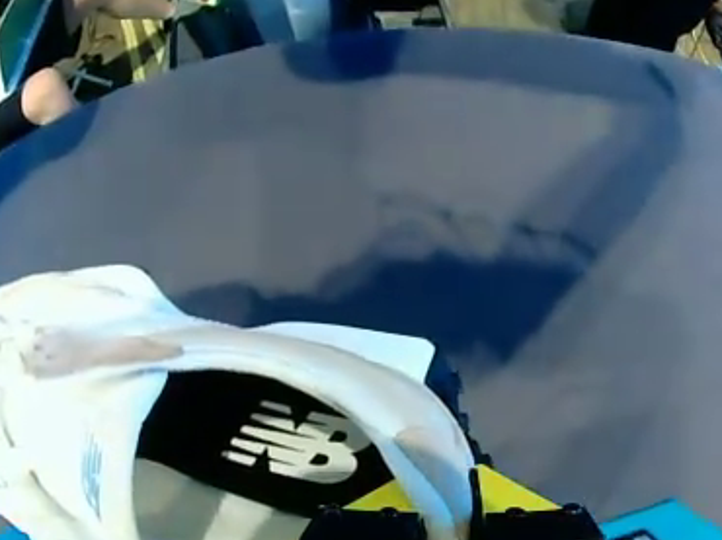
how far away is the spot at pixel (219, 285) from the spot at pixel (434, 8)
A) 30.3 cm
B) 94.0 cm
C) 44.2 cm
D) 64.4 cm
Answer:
B
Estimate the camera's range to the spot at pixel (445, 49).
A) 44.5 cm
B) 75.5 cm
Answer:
A
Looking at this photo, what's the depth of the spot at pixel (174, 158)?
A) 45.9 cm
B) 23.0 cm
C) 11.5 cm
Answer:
A
